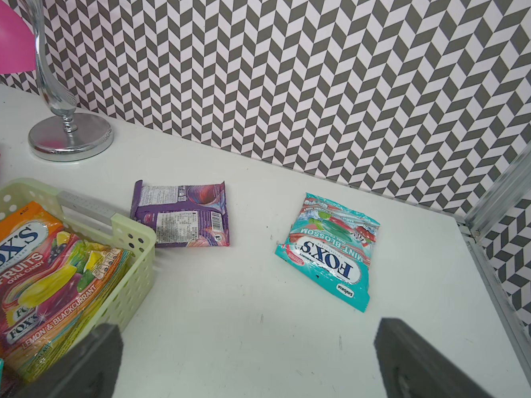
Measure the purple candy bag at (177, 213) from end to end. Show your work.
Real size ≈ 15.4 cm
Opposite edges: (130, 213), (227, 213)
Size in pixels = 227 - 130 = 97 px
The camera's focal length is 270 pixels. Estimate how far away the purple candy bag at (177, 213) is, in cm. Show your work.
Depth = focal length * real size / size in pixels = 270 * 15.4 / 97 = 42.9 cm
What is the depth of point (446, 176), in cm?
53.2
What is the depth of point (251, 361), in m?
0.309
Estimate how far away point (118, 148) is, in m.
0.579
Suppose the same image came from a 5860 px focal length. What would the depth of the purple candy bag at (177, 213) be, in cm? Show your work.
Depth = focal length * real size / size in pixels = 5860 * 15.4 / 97 = 930.4 cm
